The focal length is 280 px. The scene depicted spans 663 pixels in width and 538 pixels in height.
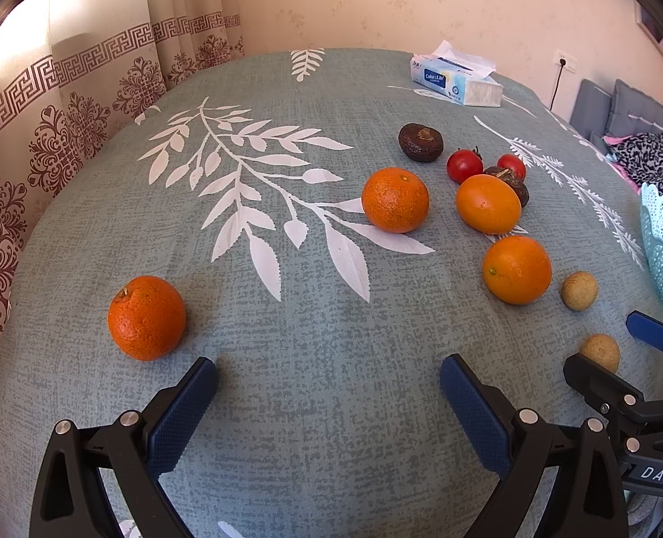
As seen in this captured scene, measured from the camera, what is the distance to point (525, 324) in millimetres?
119

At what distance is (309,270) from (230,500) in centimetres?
11.4

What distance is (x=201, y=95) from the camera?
0.33 m

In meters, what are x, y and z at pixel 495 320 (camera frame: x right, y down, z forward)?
(0.083, 0.025, 0.121)

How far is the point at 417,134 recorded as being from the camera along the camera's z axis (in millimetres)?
197

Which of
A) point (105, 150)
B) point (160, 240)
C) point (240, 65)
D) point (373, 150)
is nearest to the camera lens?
point (160, 240)

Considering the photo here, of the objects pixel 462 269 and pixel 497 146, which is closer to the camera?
pixel 462 269

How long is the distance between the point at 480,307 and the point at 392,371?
2.35 inches

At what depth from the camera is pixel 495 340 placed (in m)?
0.11

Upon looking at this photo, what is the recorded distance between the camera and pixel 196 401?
3.29 inches

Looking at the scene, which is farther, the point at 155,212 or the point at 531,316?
the point at 155,212

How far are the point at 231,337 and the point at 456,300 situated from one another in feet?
0.36

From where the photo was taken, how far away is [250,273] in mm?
140

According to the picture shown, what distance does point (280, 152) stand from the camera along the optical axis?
21.3 cm

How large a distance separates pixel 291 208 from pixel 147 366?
12.4cm

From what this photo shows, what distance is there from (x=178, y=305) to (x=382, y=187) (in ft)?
0.38

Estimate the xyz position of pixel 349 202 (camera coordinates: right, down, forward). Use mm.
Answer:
(12, -42, 174)

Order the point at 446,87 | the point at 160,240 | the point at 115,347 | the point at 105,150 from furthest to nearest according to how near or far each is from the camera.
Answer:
the point at 446,87 → the point at 105,150 → the point at 160,240 → the point at 115,347

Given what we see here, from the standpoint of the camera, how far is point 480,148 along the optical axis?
0.750ft

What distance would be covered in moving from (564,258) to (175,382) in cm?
24.9

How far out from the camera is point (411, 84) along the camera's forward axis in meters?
0.34

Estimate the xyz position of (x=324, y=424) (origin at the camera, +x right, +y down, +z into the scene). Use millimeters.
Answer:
(-2, 59, 94)

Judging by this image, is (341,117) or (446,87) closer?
(341,117)
